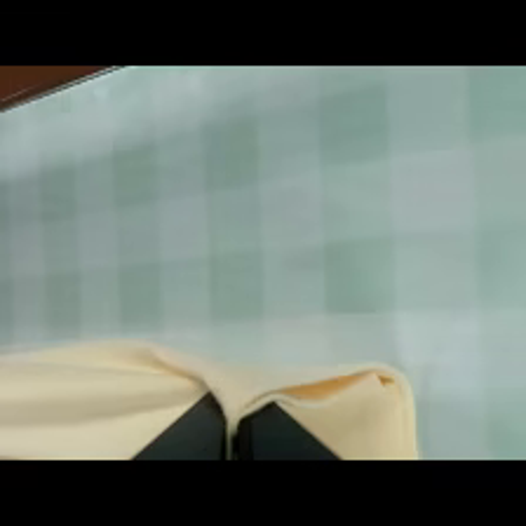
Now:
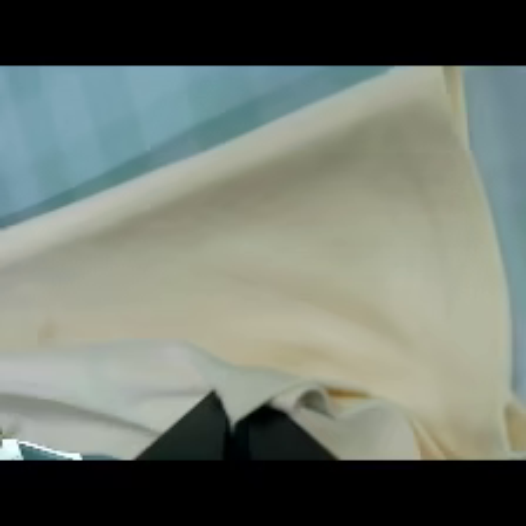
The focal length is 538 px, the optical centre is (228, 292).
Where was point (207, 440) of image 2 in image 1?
on the gripper
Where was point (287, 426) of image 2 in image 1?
on the gripper
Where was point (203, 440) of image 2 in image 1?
on the gripper
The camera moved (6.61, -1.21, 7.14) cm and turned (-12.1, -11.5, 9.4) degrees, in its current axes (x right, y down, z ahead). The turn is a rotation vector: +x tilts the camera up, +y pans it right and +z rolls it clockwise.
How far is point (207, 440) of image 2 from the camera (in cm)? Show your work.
In image 1: it moves with the camera, so can't triangulate
Depth ≈ 14.3 cm
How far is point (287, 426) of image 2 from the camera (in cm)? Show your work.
In image 1: it moves with the camera, so can't triangulate
Depth ≈ 15.2 cm
